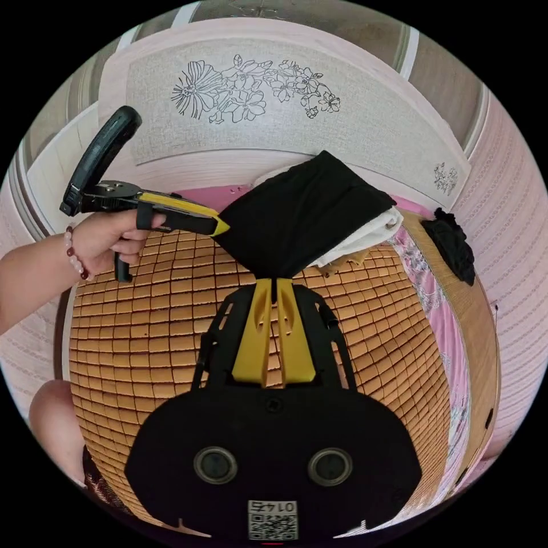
What's the depth of point (x=356, y=312) in this frame?
284 mm

Is point (x=294, y=369) farther from the camera than point (x=208, y=260), or is it the other way around?
point (x=208, y=260)

What's the range from the camera to point (x=383, y=391)?
215 mm

I'd like the distance from the camera to point (x=161, y=302).
233 mm

Point (x=188, y=189) and point (x=305, y=356): distance?
516 mm

Okay, point (x=305, y=356) versus point (x=188, y=189): which one's closer to the camera?
point (x=305, y=356)

How far is point (x=356, y=312) from point (x=383, y=391)?
169 mm

What is the Euclidean distance between point (x=161, y=302) and point (x=208, y=260)?
116 mm

